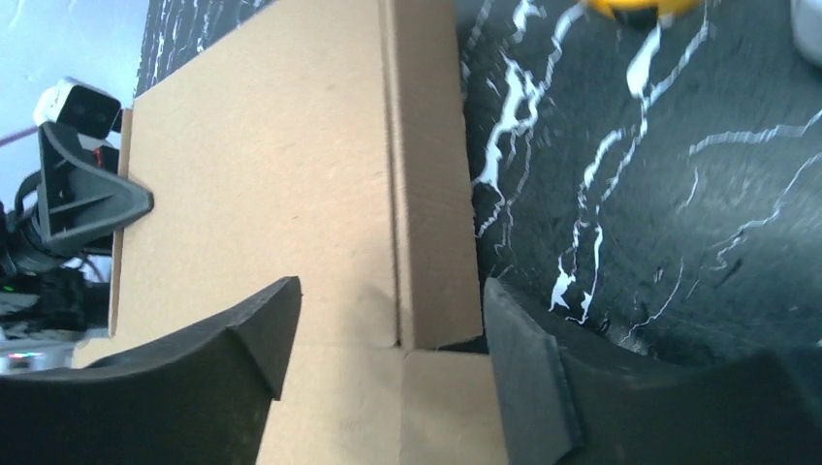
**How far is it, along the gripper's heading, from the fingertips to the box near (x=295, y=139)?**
The remaining forward travel before the fingers are even with the box near (x=295, y=139) is 9.0 cm.

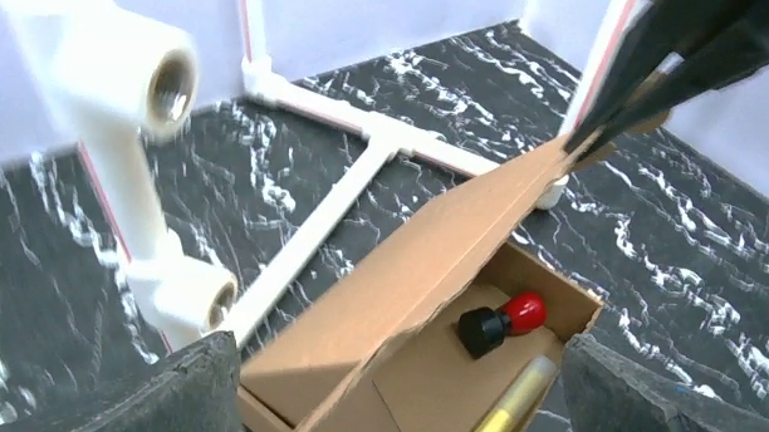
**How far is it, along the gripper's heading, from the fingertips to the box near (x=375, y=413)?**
The remaining forward travel before the fingers are even with the box near (x=375, y=413) is 11.7 cm.

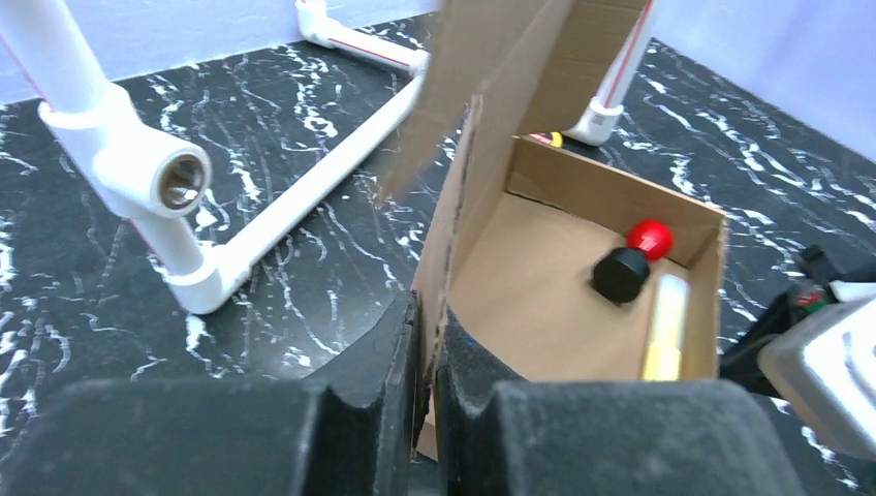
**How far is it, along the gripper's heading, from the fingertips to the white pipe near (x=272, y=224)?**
The remaining forward travel before the fingers are even with the white pipe near (x=272, y=224) is 16.3 cm.

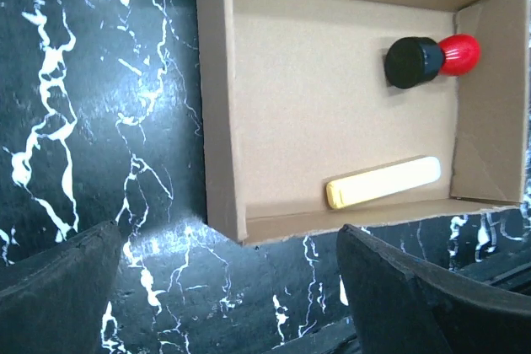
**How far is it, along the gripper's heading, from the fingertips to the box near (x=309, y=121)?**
The remaining forward travel before the fingers are even with the box near (x=309, y=121) is 15.0 cm.

